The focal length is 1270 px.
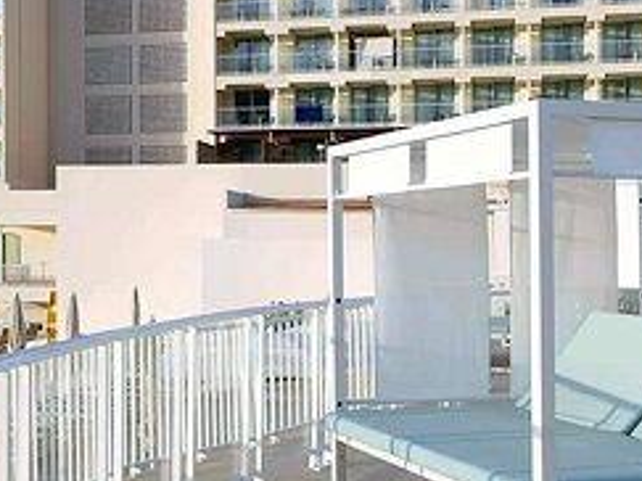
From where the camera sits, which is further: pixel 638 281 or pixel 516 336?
pixel 638 281

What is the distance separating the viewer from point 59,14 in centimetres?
4542

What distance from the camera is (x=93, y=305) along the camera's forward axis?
105ft

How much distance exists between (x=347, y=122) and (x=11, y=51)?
1172 cm

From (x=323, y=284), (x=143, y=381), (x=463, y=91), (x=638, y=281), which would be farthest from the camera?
(x=463, y=91)

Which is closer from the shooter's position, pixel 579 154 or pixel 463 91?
pixel 579 154

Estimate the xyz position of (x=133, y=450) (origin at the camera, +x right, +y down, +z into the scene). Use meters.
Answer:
(-0.85, 0.94, 5.75)

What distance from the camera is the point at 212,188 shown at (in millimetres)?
32408

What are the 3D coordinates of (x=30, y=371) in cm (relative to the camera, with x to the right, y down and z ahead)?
(-102, 46, 442)

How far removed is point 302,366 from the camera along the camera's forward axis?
8237mm

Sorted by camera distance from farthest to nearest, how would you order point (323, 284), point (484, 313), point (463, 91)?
point (463, 91), point (323, 284), point (484, 313)

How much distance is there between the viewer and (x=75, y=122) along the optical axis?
45.6m

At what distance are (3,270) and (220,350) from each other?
33409 mm

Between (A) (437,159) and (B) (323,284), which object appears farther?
(B) (323,284)

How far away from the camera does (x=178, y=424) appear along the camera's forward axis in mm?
6030

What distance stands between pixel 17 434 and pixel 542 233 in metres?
2.06

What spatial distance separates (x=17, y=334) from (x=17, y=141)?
70.2ft

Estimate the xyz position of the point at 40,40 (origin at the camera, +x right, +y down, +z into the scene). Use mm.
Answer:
(-10157, -7219, 45028)

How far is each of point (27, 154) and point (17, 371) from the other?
40.9 m

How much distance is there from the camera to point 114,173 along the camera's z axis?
107 ft

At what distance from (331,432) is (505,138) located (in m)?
1.96

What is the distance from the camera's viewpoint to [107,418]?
513cm

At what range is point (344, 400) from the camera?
7.02 meters
